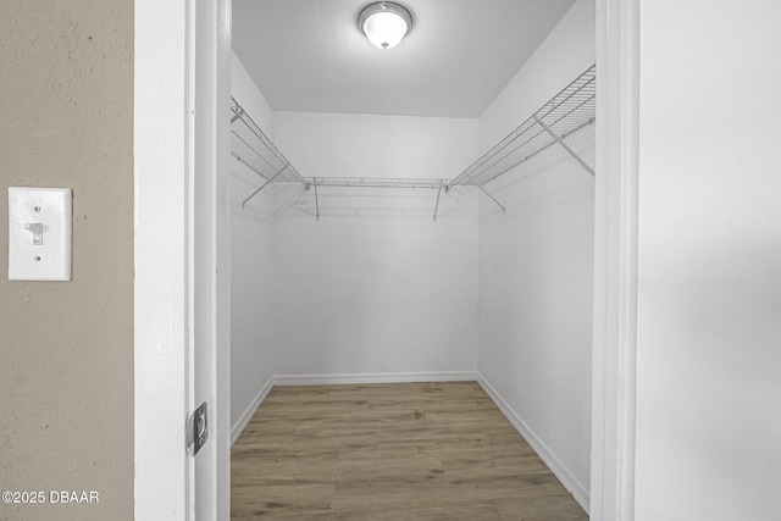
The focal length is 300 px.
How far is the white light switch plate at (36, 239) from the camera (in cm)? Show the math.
Edges: (40, 187), (40, 281)
True span ≈ 12.1 cm
Span in the image = 281 - 187 = 94 px
Depth = focal length · true span / span in the image = 300 · 12.1 / 94 = 38.6 cm
